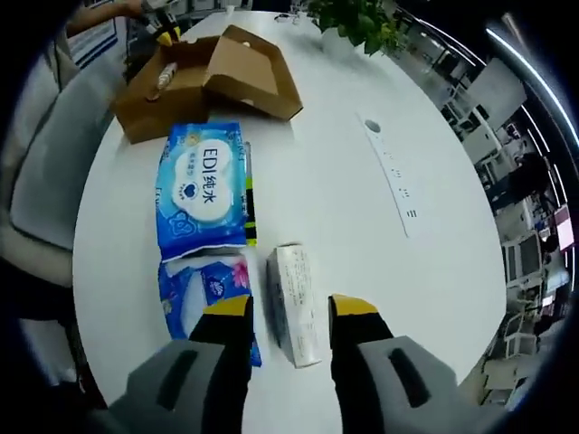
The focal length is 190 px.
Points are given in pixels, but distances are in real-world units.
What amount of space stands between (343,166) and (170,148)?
266 millimetres

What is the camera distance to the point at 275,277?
0.173 m

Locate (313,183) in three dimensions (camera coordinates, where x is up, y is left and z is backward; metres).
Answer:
(0.045, -0.034, -0.275)

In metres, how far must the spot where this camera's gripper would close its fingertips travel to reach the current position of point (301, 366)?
0.081

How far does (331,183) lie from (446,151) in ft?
1.658

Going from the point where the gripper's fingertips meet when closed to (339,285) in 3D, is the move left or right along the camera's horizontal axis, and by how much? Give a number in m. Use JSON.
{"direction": "right", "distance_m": 0.052}

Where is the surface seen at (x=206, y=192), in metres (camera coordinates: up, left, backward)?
(0.025, 0.095, -0.201)

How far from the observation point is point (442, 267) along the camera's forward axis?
10.73 inches

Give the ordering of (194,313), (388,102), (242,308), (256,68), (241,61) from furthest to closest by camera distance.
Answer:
(388,102) > (256,68) > (241,61) > (194,313) > (242,308)

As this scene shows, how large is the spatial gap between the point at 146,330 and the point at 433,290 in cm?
44.8

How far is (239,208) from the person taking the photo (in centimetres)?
20.3

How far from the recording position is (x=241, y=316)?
83 mm

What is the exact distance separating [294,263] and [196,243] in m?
0.101

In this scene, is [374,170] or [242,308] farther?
[374,170]

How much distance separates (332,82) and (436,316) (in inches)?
23.28

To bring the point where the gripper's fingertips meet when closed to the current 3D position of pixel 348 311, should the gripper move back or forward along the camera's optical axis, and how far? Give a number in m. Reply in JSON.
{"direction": "back", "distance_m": 0.042}

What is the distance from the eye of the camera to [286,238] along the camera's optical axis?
0.236 m

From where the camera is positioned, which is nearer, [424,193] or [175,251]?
[175,251]

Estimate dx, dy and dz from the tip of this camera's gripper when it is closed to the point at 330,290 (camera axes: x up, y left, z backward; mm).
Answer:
(-41, -39, -94)

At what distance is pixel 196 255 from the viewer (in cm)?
17.5

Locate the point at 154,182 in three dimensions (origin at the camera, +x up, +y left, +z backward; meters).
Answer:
(0.046, 0.199, -0.225)

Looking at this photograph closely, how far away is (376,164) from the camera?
323 millimetres

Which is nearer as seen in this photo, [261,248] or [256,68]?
[261,248]

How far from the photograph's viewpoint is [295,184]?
26.7 centimetres

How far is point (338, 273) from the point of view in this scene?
0.760ft

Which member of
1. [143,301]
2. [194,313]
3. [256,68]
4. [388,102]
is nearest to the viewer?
[194,313]

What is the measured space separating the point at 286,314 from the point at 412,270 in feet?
0.756
